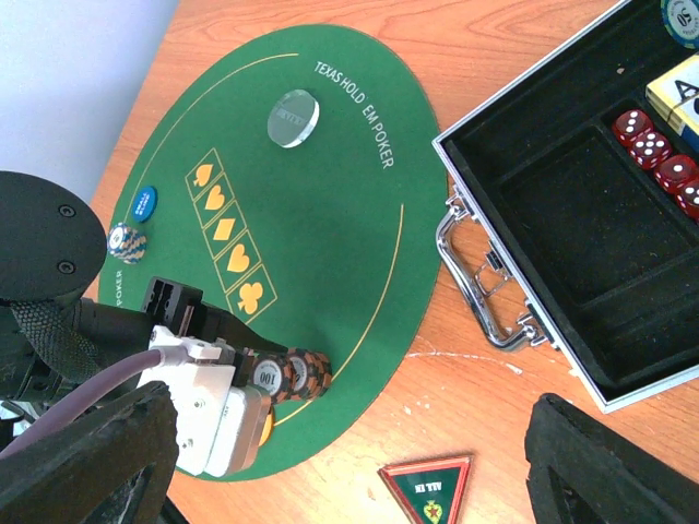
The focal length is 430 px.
The z-distance from the camera to pixel (404, 265) is 334 millimetres.
From where the picture was taken, pixel (425, 237) is about 330 millimetres away.
Looking through the camera, pixel (519, 210) is about 290 millimetres away.
The distance from pixel (640, 242) to pixel (209, 332) is 261 millimetres.
The distance from the camera to pixel (501, 100) is 293 millimetres.
Pixel (209, 332) is at a depth of 257 millimetres.
The camera is separated from pixel (690, 335) by 223 millimetres.
